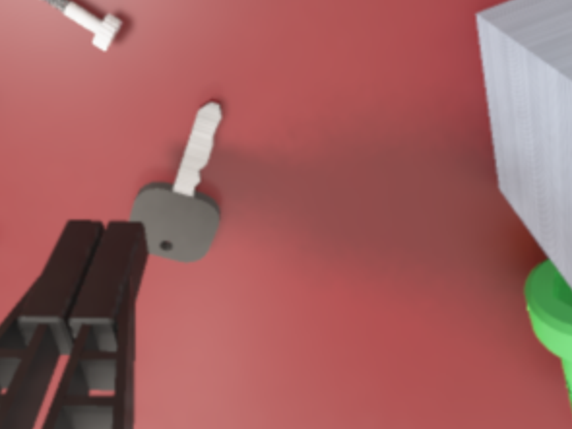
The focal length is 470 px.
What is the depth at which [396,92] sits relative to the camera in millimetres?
114

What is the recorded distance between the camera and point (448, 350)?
0.583ft

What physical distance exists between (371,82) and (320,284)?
0.07 metres

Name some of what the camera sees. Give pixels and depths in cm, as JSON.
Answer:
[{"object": "key", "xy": [181, 202], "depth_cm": 12.7}, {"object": "bolt", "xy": [72, 10], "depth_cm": 9.4}]

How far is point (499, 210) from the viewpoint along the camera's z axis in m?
0.14

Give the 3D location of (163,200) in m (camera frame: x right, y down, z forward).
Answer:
(-0.034, -0.004, 0.126)

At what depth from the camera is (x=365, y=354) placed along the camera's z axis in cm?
17.7

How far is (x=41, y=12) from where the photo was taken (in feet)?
0.32

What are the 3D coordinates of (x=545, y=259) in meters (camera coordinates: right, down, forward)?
(0.081, 0.014, 0.151)

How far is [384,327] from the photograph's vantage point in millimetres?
168

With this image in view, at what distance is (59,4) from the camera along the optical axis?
94 millimetres

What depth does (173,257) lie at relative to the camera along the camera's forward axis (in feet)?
0.46
